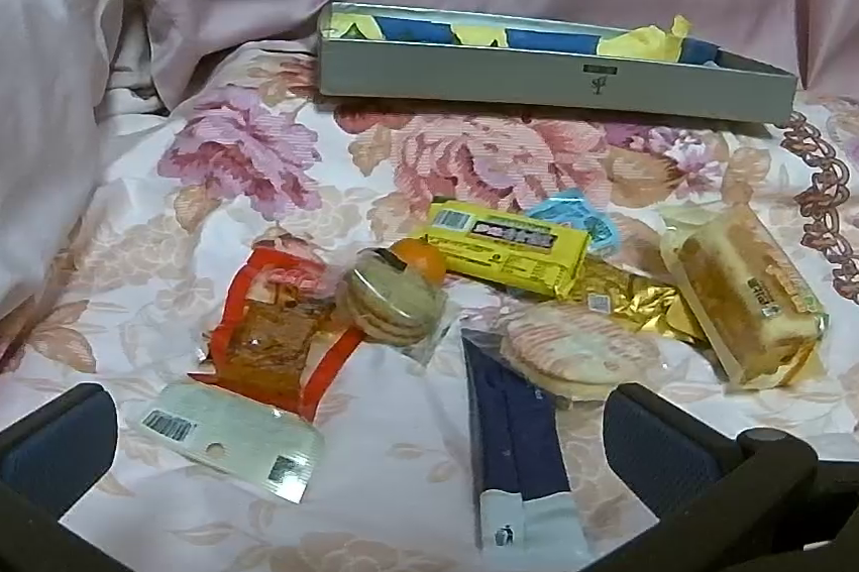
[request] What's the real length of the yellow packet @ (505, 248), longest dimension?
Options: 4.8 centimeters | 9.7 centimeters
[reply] 9.7 centimeters
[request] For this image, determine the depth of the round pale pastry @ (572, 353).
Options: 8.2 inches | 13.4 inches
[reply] 13.4 inches
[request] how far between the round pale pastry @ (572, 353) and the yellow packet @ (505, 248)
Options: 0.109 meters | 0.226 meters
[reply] 0.109 meters
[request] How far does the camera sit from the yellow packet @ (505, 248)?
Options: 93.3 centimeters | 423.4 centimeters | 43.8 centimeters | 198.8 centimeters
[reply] 43.8 centimeters
